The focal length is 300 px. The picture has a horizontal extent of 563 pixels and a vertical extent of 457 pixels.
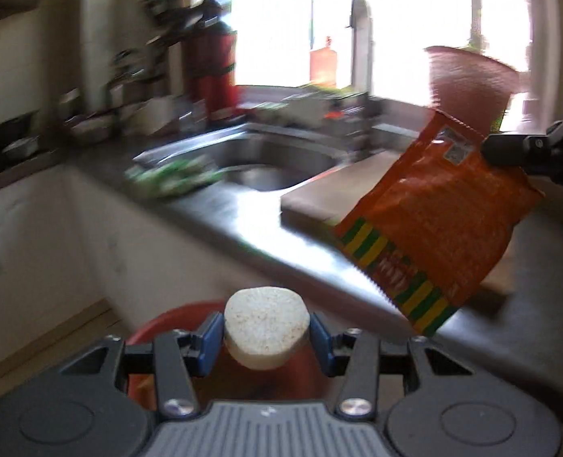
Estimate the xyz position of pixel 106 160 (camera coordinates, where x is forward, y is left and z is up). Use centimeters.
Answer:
(58.1, 38.9, 15.8)

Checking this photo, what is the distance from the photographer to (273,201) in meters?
0.385

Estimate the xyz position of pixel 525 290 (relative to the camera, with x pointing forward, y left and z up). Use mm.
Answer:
(238, -262, -61)

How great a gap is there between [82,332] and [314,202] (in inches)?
45.78

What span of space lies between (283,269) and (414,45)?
75.5cm

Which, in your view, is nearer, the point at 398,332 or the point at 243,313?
the point at 243,313

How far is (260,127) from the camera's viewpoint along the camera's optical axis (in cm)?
81.3

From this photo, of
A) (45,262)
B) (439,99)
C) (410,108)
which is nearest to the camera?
(439,99)

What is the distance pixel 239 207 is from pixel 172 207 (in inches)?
3.46

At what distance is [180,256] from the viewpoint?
1.497 ft

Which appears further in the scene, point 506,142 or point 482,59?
point 482,59

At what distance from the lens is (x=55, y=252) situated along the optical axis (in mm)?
864

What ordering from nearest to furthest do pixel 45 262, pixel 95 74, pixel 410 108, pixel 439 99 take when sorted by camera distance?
pixel 439 99, pixel 410 108, pixel 45 262, pixel 95 74

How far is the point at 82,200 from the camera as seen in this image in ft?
2.559

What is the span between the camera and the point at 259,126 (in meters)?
0.822

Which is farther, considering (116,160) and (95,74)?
(95,74)

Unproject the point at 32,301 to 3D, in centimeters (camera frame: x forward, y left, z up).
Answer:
(81.7, 93.2, -25.7)

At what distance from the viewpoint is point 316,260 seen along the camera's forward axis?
0.280 m

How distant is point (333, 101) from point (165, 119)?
454mm

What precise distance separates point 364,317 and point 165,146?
0.600 metres

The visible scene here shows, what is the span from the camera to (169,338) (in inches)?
3.56

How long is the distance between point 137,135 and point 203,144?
9.71 inches

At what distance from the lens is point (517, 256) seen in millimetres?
295
